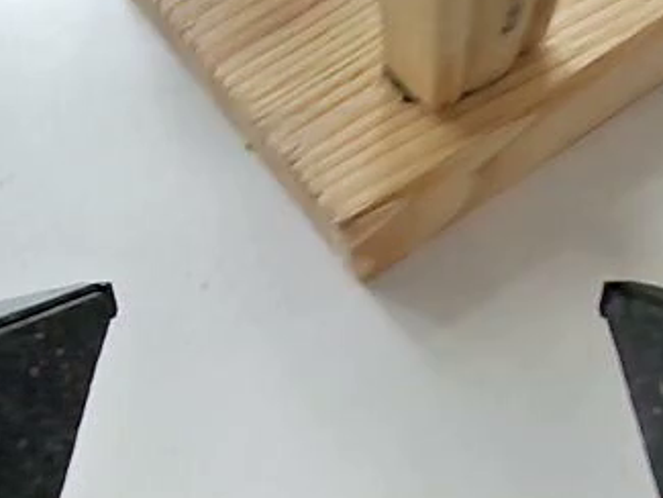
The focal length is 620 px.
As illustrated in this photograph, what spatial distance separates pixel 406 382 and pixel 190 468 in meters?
0.049

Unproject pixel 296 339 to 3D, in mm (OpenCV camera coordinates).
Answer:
(-8, 21, 143)

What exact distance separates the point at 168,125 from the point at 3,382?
0.112m

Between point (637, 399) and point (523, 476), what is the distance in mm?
43

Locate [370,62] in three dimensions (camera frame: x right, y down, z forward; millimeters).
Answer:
(9, -43, 145)

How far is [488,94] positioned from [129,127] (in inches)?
3.90

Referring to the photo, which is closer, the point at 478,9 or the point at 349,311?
the point at 478,9

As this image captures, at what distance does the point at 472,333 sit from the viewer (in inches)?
5.39

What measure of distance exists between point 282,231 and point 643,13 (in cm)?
9.9

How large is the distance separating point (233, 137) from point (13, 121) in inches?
2.53

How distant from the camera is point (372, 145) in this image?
0.134 m

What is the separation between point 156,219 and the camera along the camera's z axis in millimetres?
163

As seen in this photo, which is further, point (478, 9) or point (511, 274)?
point (511, 274)

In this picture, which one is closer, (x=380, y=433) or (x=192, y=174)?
(x=380, y=433)

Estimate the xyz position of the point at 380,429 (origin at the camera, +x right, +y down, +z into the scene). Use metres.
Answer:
(0.011, 0.039, 0.131)

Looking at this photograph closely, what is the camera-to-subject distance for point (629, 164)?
0.491 feet

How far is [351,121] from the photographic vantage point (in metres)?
0.138

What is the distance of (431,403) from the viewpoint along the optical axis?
13.1 centimetres

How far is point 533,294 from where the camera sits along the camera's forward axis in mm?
138

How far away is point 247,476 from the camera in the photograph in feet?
0.429

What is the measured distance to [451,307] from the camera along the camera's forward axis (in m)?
0.141
